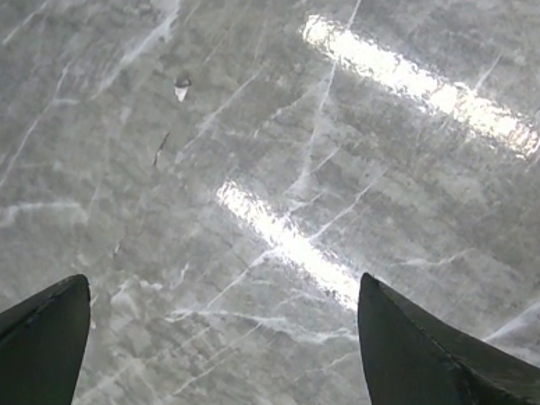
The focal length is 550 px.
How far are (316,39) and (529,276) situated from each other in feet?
0.449

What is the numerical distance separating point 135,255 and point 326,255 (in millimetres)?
128

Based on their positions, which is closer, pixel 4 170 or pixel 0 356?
pixel 0 356

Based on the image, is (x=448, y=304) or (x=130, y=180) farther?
(x=130, y=180)

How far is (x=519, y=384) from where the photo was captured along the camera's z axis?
7.7 cm

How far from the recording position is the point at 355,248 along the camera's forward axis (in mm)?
244

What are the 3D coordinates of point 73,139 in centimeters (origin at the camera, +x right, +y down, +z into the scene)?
(-13.1, -4.2, 35.9)

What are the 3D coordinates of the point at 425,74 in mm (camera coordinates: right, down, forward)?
(63, -52, 228)

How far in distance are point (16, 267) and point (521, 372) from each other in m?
0.387

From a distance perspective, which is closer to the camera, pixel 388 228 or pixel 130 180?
pixel 388 228

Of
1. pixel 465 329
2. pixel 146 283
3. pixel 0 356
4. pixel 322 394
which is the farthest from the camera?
pixel 146 283

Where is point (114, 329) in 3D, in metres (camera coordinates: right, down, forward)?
(-0.097, 0.079, 0.333)

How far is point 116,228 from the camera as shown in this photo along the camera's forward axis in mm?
333

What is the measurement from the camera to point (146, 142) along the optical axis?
1.047ft

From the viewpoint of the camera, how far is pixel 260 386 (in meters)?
0.270

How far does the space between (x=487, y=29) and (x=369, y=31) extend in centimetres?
4.9

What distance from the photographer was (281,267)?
26.5 centimetres

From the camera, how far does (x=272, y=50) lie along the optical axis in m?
0.271

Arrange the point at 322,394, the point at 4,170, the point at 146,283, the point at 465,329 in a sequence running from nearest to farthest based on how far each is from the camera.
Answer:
the point at 465,329 < the point at 322,394 < the point at 146,283 < the point at 4,170

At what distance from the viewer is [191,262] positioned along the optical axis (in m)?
0.298

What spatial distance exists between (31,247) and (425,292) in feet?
0.931

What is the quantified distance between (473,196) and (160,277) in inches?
6.94

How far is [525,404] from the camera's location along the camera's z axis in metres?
0.065
